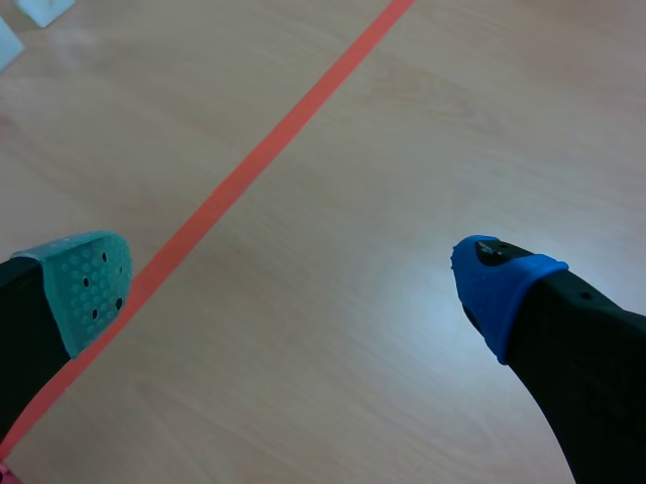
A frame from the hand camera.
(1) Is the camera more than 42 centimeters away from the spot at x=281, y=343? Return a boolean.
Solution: false
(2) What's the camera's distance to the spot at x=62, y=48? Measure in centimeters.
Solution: 39.8 centimeters
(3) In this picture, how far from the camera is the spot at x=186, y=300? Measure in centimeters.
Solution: 28.7 centimeters
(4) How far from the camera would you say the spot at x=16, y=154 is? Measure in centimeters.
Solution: 34.4 centimeters
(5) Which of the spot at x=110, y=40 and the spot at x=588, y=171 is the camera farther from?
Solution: the spot at x=110, y=40
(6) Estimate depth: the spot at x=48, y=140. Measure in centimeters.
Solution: 35.0 centimeters
